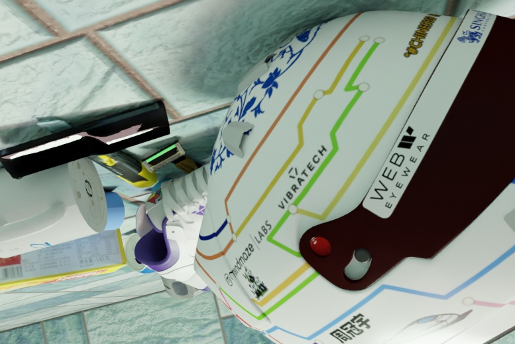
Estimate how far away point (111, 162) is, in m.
0.580
